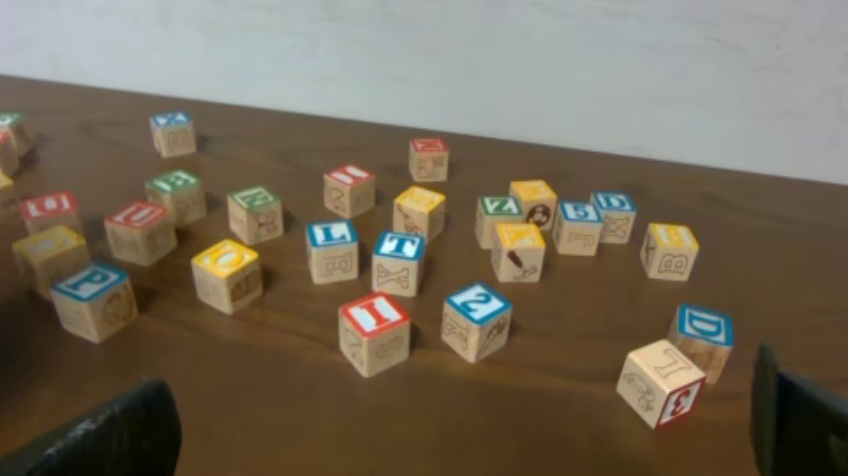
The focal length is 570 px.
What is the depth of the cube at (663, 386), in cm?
30.2
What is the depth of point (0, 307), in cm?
34.3
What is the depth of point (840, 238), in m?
0.503
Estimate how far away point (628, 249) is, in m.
0.455
